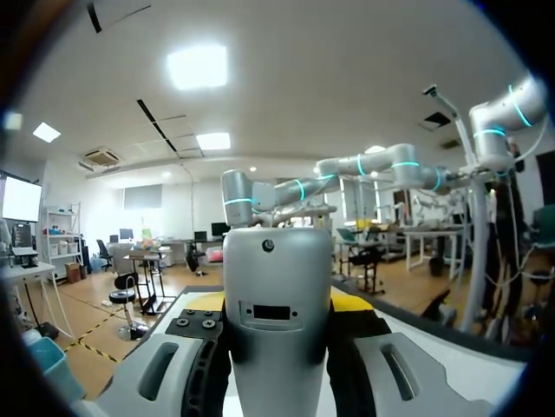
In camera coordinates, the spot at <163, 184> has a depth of 433.4 cm.
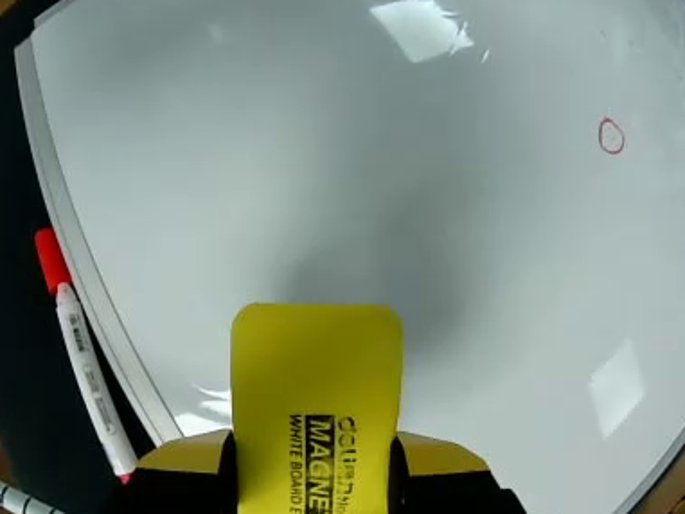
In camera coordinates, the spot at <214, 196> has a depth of 18.5 cm.
